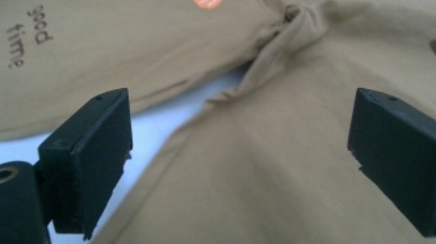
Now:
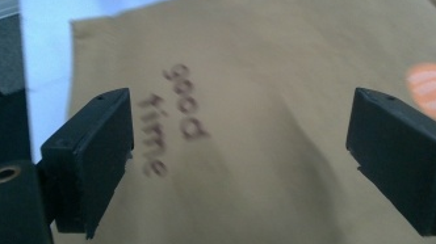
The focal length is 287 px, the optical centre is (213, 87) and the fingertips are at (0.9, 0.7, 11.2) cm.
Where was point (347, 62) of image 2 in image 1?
out of view
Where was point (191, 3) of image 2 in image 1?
out of view
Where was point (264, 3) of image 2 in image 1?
out of view
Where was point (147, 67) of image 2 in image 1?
[14, 10]
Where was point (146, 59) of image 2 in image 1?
[13, 6]
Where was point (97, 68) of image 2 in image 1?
out of view
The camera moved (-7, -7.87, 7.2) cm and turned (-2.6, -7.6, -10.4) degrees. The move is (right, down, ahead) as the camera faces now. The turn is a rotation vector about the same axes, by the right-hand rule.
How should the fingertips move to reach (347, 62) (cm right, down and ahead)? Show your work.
In image 1: out of view, so can't triangulate
Depth ≈ 14.7 cm
Right of the camera = (x − centre x) × depth ÷ focal length = (347 − 213) × 14.7 ÷ 287 = 6.9 cm
Down from the camera = (y − centre y) × depth ÷ focal length = (62 − 87) × 14.7 ÷ 287 = -1.3 cm
Offset = (right, down, depth) − fingertips = (6.9, -1.3, 14.7) − (0.9, 0.7, 11.2) = (6.0, -2.0, 3.5) cm
Between the fingers? no
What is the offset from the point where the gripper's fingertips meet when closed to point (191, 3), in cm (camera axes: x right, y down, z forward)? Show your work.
In image 1: out of view, so can't triangulate
Depth ≈ 16.9 cm
Right of the camera = (x − centre x) × depth ÷ focal length = (191 − 213) × 16.9 ÷ 287 = -1.3 cm
Down from the camera = (y − centre y) × depth ÷ focal length = (3 − 87) × 16.9 ÷ 287 = -4.9 cm
Offset = (right, down, depth) − fingertips = (-1.3, -4.9, 16.9) − (0.9, 0.7, 11.2) = (-2.2, -5.6, 5.7) cm
Between the fingers? no
